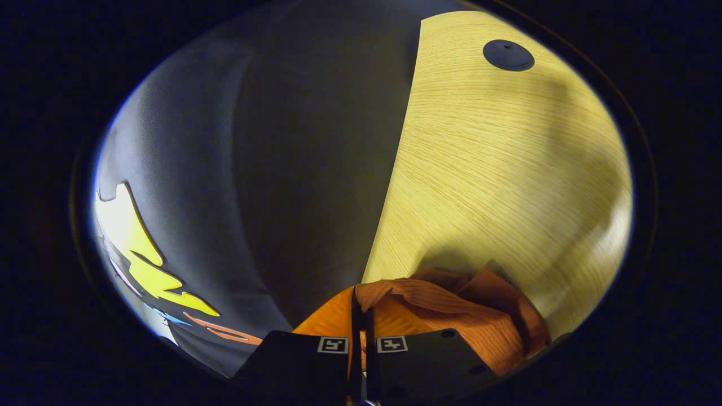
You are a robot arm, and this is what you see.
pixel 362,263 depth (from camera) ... 34.5cm.
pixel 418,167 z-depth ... 22.2cm.
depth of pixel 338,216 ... 24.8cm.
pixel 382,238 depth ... 31.5cm.
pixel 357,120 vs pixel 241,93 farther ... Pixel 357,120.
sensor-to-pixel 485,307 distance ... 9.5cm.
